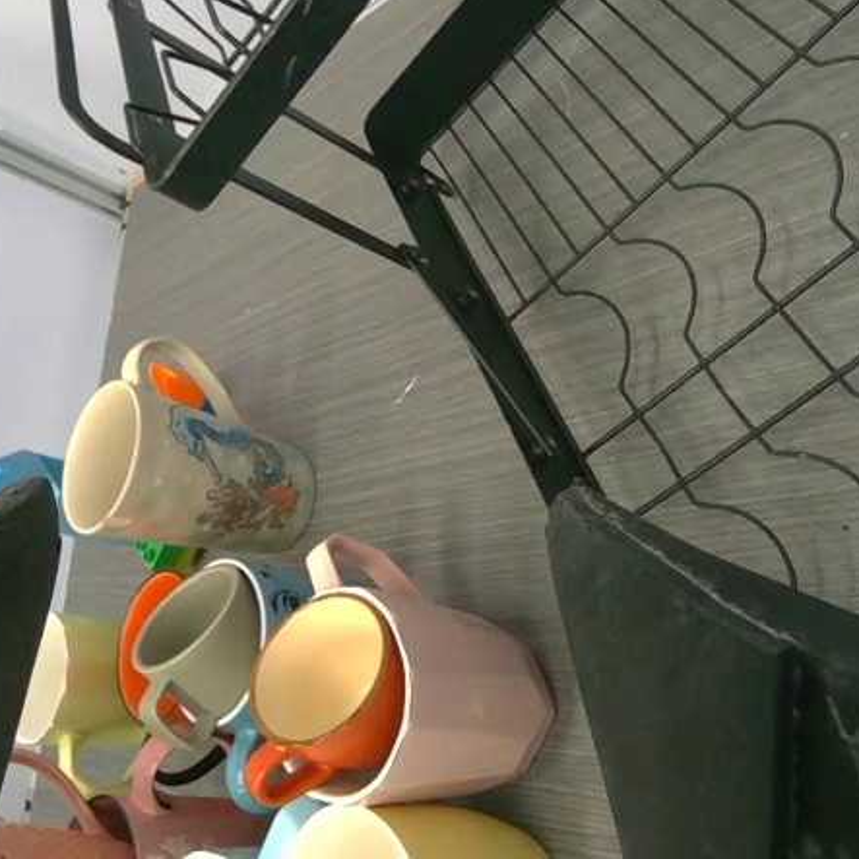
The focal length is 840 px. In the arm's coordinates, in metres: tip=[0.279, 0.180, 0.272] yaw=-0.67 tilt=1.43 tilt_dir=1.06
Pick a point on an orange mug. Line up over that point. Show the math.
Orange mug: pixel (330, 675)
Going straight down, the gripper lands at: (832, 665)
Offset right in the picture ≈ -0.143 m
Offset up in the picture ≈ 0.004 m
Picture right, in the arm's axes = (cos(yaw), sin(yaw)) = (cos(-0.67), sin(-0.67)) = (0.784, -0.621)
Picture up, in the arm's axes = (-sin(yaw), cos(yaw)) = (0.621, 0.784)
Move = offset right * picture right + offset up * picture up = -0.143 * (0.784, -0.621) + 0.004 * (0.621, 0.784) = (-0.110, 0.092) m
Goal = tip + move = (0.279, 0.180) + (-0.110, 0.092) = (0.169, 0.272) m
Distance to move = sqrt((-0.110)^2 + 0.092^2) = 0.143 m
Lined up before the move (within 0.02 m)? 0.143 >= 0.02, so no
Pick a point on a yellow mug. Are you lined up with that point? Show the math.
Yellow mug: pixel (72, 714)
Going straight down, the gripper lands at: (832, 665)
Offset right in the picture ≈ -0.399 m
Offset up in the picture ≈ 0.016 m (measured in the arm's xy plane; from this camera angle, the point appears below the landing spot)
Picture right, in the arm's axes = (cos(yaw), sin(yaw)) = (cos(-0.67), sin(-0.67)) = (0.784, -0.621)
Picture up, in the arm's axes = (-sin(yaw), cos(yaw)) = (0.621, 0.784)
Move = offset right * picture right + offset up * picture up = -0.399 * (0.784, -0.621) + 0.016 * (0.621, 0.784) = (-0.303, 0.260) m
Goal = tip + move = (0.279, 0.180) + (-0.303, 0.260) = (-0.024, 0.440) m
Distance to move = sqrt((-0.303)^2 + 0.260^2) = 0.399 m
Lined up (within 0.02 m)? 0.399 >= 0.02, so no
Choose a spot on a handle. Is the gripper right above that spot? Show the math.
Handle: pixel (342, 547)
Going straight down, the gripper lands at: (832, 665)
Offset right in the picture ≈ -0.173 m
Offset up in the picture ≈ 0.070 m
Picture right, in the arm's axes = (cos(yaw), sin(yaw)) = (cos(-0.67), sin(-0.67)) = (0.784, -0.621)
Picture up, in the arm's axes = (-sin(yaw), cos(yaw)) = (0.621, 0.784)
Move = offset right * picture right + offset up * picture up = -0.173 * (0.784, -0.621) + 0.070 * (0.621, 0.784) = (-0.092, 0.162) m
Goal = tip + move = (0.279, 0.180) + (-0.092, 0.162) = (0.187, 0.342) m
Distance to move = sqrt((-0.092)^2 + 0.162^2) = 0.186 m
Lined up (within 0.02 m)? 0.186 >= 0.02, so no
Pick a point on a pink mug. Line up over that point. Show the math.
Pink mug: pixel (479, 712)
Going straight down, the gripper lands at: (832, 665)
Offset right in the picture ≈ -0.116 m
Offset up in the picture ≈ -0.009 m
Picture right, in the arm's axes = (cos(yaw), sin(yaw)) = (cos(-0.67), sin(-0.67)) = (0.784, -0.621)
Picture up, in the arm's axes = (-sin(yaw), cos(yaw)) = (0.621, 0.784)
Move = offset right * picture right + offset up * picture up = -0.116 * (0.784, -0.621) + (-0.009) * (0.621, 0.784) = (-0.097, 0.065) m
Goal = tip + move = (0.279, 0.180) + (-0.097, 0.065) = (0.182, 0.245) m
Distance to move = sqrt((-0.097)^2 + 0.065^2) = 0.117 m
Lined up before the move (within 0.02 m)? 0.117 >= 0.02, so no
